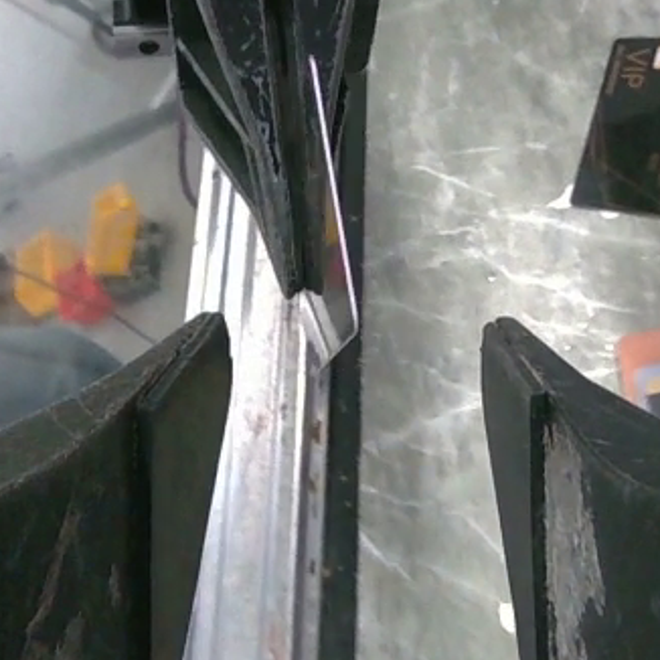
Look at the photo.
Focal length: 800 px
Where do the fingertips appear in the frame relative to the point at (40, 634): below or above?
above

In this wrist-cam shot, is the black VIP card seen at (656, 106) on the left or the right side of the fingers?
right

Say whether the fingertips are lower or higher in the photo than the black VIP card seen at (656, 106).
lower

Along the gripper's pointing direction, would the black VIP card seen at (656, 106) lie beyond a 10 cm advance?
yes

